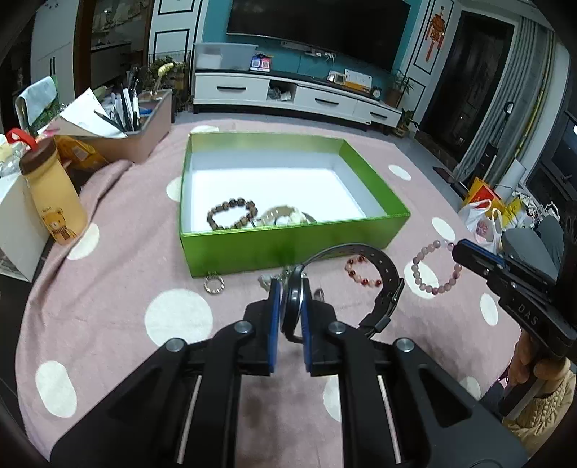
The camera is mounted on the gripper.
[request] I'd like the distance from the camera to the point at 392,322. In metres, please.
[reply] 0.233
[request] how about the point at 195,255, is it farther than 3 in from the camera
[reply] Yes
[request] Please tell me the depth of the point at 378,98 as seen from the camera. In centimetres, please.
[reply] 187.3
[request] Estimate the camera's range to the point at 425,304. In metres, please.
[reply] 0.259
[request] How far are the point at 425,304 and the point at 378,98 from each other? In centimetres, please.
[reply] 229.3
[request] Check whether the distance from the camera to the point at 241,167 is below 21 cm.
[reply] No
